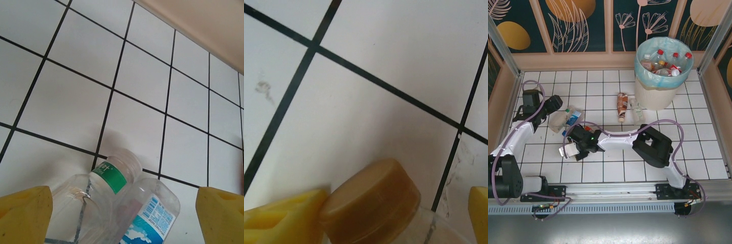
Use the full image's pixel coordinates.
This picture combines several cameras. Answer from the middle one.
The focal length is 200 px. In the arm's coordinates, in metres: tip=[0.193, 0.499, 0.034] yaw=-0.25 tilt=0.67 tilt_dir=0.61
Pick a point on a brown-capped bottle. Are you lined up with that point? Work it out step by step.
Brown-capped bottle: pixel (369, 200)
Going straight down, the gripper lands at: (396, 198)
Gap right in the image ≈ -0.019 m
Gap up in the image ≈ 0.007 m
Image right, in the arm's axes = (cos(yaw), sin(yaw)) = (cos(-0.25), sin(-0.25)) = (0.969, -0.247)
Image up, in the arm's axes = (-sin(yaw), cos(yaw)) = (0.247, 0.969)
Move = gap right * image right + gap up * image up = -0.019 * (0.969, -0.247) + 0.007 * (0.247, 0.969) = (-0.017, 0.011) m
Goal = tip + move = (0.193, 0.499) + (-0.017, 0.011) = (0.176, 0.510) m
Distance to move = sqrt((-0.017)^2 + 0.011^2) = 0.02025 m
Lined up (within 0.02 m)? 0.02025 >= 0.02, so no
